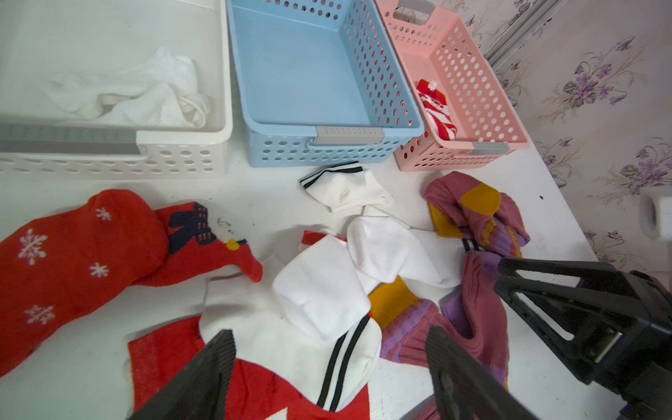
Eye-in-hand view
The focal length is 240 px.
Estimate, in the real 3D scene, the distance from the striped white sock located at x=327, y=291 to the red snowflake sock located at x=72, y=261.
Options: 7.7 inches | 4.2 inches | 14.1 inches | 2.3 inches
7.7 inches
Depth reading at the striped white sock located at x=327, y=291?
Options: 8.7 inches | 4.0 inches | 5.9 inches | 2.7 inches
8.7 inches
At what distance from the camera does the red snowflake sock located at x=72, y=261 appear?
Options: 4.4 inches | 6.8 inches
6.8 inches
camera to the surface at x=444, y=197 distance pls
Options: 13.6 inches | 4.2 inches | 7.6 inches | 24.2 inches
13.6 inches
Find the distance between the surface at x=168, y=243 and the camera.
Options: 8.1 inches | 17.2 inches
8.1 inches
